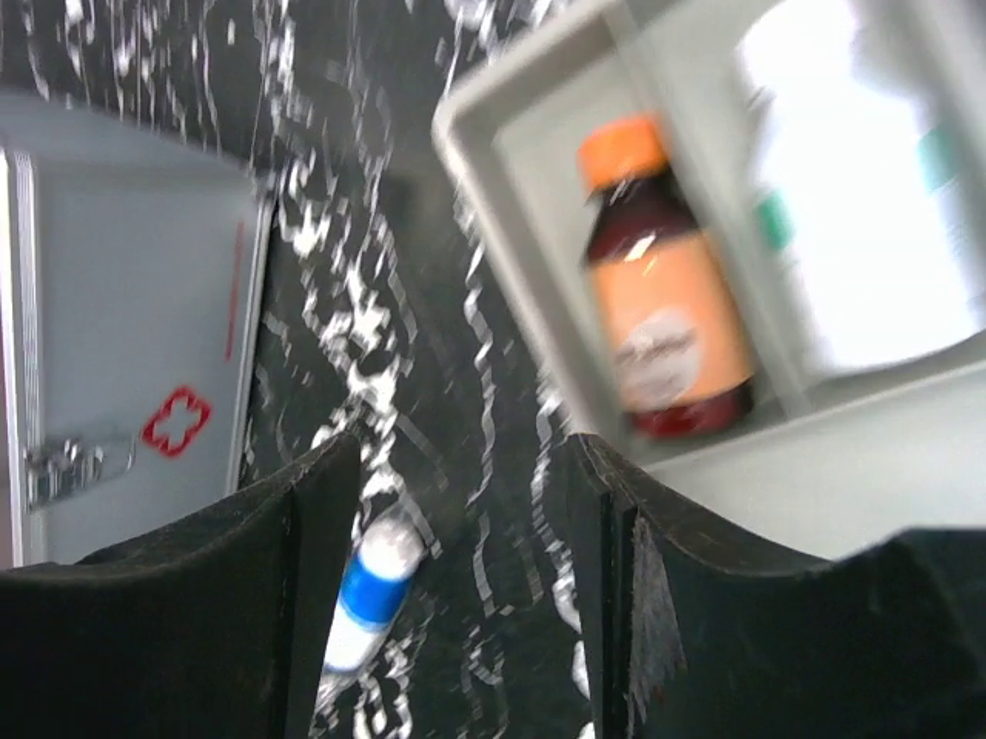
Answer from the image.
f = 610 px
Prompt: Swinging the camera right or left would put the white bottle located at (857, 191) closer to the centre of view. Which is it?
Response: right

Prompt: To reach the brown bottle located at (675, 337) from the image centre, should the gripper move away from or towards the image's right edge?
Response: towards

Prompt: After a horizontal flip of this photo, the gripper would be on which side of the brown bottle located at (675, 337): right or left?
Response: right

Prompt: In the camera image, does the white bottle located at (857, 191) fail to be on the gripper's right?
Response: no

